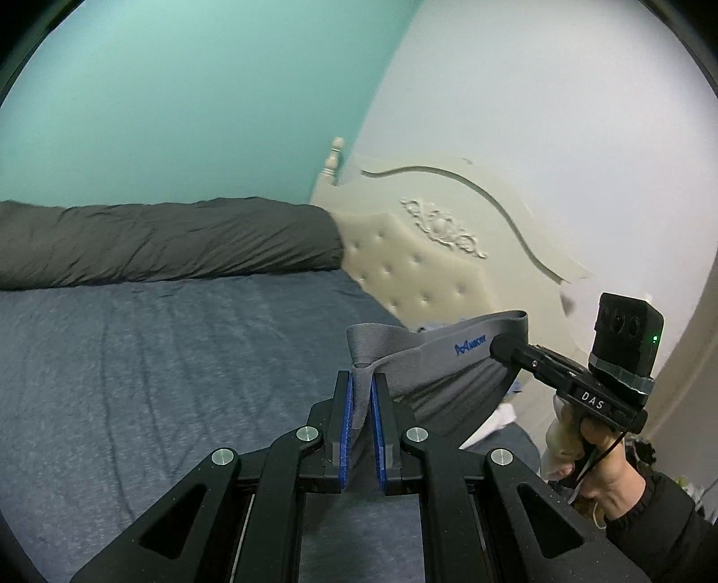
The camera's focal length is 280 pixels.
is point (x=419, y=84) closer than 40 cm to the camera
No

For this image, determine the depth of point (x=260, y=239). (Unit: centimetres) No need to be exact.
89 cm

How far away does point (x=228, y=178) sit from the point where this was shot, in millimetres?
978 mm

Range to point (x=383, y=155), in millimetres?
1104 mm

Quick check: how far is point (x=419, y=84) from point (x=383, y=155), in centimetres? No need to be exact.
39 cm

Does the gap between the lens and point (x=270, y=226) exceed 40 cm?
Yes

